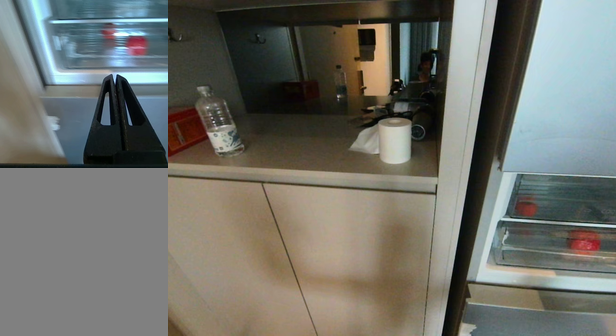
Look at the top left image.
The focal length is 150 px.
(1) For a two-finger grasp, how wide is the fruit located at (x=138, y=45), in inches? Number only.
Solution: 3
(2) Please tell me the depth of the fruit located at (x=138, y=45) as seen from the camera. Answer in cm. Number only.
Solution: 51
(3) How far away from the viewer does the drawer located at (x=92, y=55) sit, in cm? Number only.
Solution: 52
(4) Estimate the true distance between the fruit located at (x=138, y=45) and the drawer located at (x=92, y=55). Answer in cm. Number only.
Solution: 16
